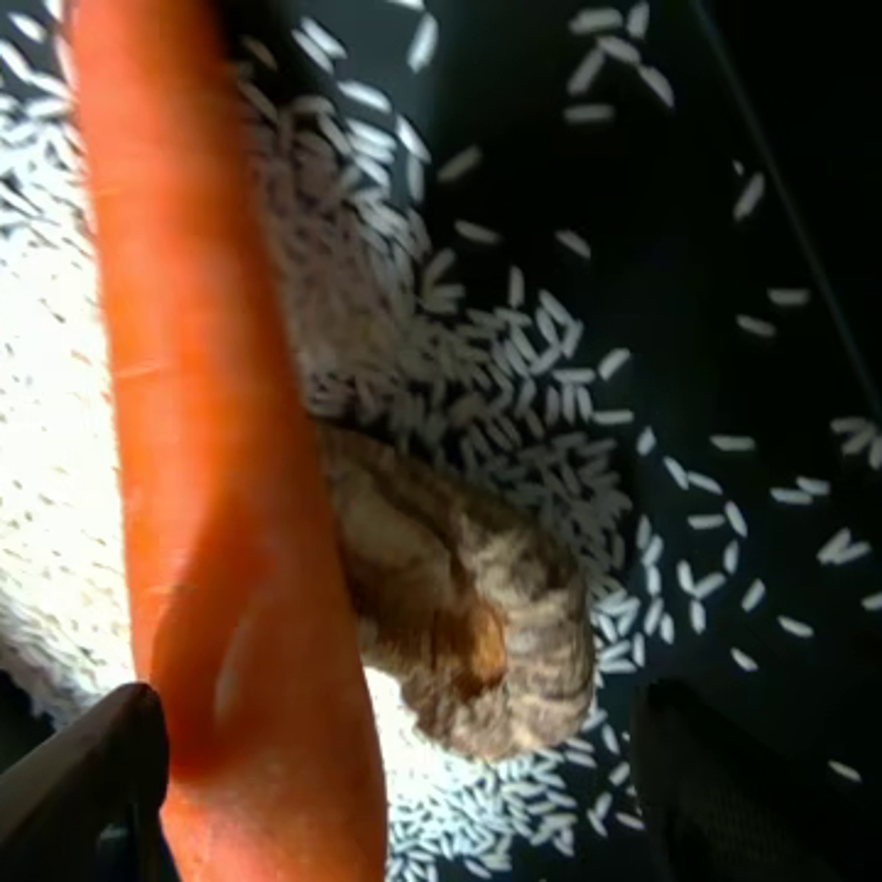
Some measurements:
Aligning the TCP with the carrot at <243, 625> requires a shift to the left.
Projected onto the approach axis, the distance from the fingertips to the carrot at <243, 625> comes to 1.2 centimeters.
